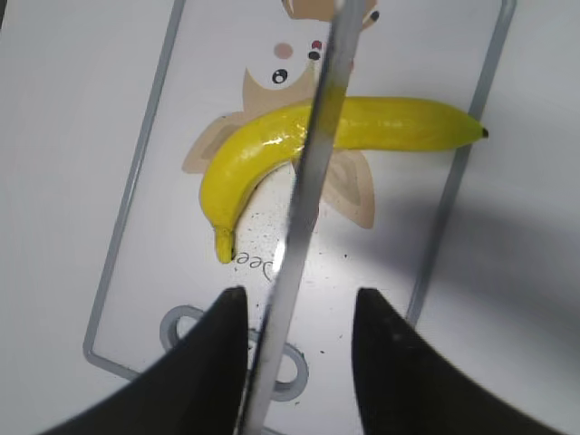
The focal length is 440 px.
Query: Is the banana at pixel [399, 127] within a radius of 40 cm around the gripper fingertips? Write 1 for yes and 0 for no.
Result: 1
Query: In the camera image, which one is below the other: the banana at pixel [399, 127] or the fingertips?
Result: the fingertips
